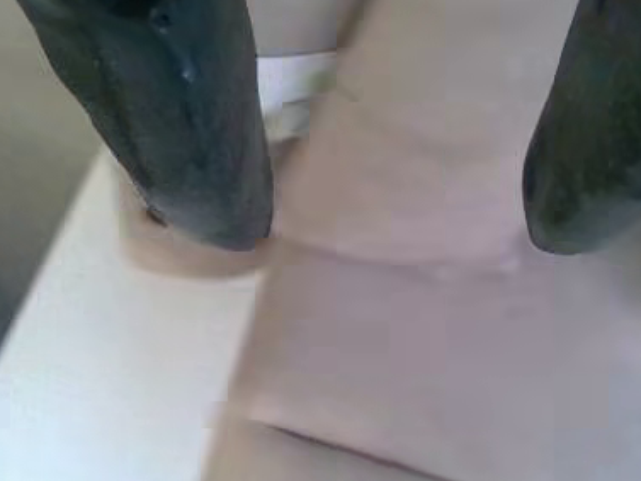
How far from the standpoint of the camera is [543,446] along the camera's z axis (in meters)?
0.759

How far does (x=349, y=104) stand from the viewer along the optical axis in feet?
2.280

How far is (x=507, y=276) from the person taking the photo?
2.544ft

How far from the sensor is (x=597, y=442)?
0.768m

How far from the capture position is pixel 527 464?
2.470ft

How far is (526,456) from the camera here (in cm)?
75.4

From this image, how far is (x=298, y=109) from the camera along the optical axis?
0.639m

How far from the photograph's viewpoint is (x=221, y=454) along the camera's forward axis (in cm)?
70.0

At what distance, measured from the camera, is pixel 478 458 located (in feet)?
2.443
